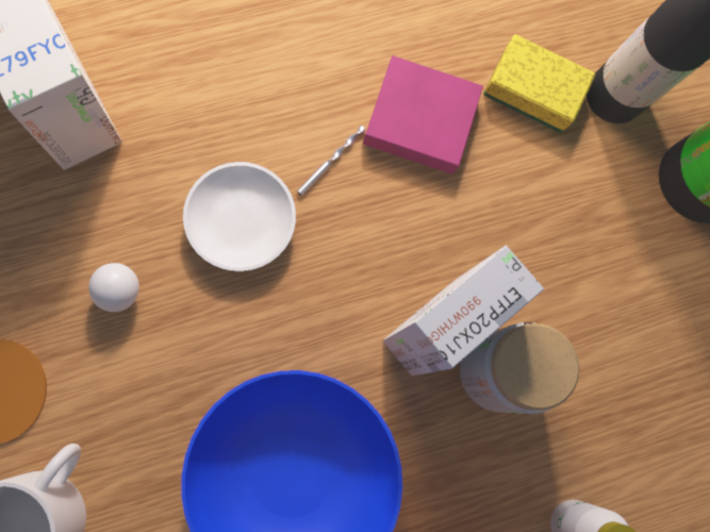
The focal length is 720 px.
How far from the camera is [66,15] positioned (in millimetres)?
690

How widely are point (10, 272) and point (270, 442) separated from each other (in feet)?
0.922

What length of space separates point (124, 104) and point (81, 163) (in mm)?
69

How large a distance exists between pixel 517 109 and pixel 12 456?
0.566 m

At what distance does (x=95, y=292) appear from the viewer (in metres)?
0.608

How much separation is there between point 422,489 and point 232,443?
173 mm

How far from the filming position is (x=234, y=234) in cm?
66.4

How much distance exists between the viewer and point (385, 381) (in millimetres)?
658

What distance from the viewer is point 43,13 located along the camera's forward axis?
1.763ft

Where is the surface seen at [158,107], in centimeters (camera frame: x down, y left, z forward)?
(-15.1, 18.8, 68.3)

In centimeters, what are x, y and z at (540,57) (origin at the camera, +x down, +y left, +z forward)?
(-19.8, -17.6, 69.8)

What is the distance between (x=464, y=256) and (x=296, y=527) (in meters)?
0.288

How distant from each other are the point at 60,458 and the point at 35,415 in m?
0.086

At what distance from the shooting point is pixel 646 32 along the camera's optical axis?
61.4cm

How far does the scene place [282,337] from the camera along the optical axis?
2.150 ft

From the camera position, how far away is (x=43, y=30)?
21.06 inches

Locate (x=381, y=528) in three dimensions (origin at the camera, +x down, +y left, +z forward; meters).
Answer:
(0.215, -0.022, 0.593)

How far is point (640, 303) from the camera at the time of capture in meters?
0.697
